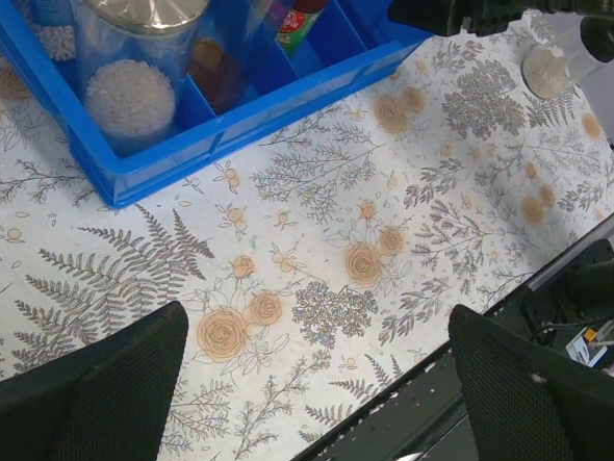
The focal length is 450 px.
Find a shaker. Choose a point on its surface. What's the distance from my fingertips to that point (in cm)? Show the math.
Where the fingertips would meet: at (319, 311), depth ≈ 14.9 cm
Shaker: at (585, 47), depth ≈ 53.4 cm
Forward = object depth - fingertip depth = 53.4 - 14.9 = 38.5 cm
Right of the fingertips ≈ 31.6 cm
Down from the fingertips ≈ -26.9 cm
Straight-line distance = √(forward² + right² + down²) = √(38.5² + 31.6² + (-26.9)²) = 56.6 cm
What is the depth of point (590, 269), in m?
0.511
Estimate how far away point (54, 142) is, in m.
0.325
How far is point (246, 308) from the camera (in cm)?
36.3
